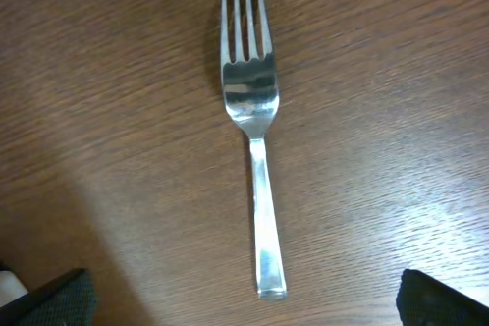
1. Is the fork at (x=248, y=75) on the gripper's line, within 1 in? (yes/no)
No
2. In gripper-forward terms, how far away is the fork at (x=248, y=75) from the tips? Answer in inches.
Approximately 3 in
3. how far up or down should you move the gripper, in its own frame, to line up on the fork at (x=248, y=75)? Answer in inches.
2 in up
